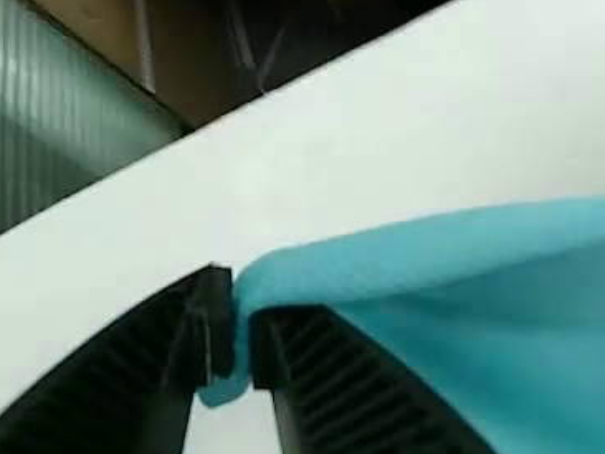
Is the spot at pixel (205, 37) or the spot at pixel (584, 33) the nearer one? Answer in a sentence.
Between the spot at pixel (584, 33) and the spot at pixel (205, 37), the nearer to the camera turns out to be the spot at pixel (584, 33).

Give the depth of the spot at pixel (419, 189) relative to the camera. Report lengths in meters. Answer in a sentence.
The spot at pixel (419, 189) appears at a camera distance of 0.369 m.

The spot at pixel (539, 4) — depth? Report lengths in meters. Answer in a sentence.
From the look of it, the spot at pixel (539, 4) is 0.378 m from the camera.

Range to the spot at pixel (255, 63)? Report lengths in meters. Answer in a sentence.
Measured from the camera, the spot at pixel (255, 63) is 1.661 m away.

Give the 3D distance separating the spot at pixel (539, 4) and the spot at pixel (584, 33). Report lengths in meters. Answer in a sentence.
The vector from the spot at pixel (539, 4) to the spot at pixel (584, 33) has a length of 0.030 m.

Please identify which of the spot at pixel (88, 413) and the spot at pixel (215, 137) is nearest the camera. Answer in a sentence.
Of the two, the spot at pixel (88, 413) and the spot at pixel (215, 137), the one nearest the camera is the spot at pixel (88, 413).

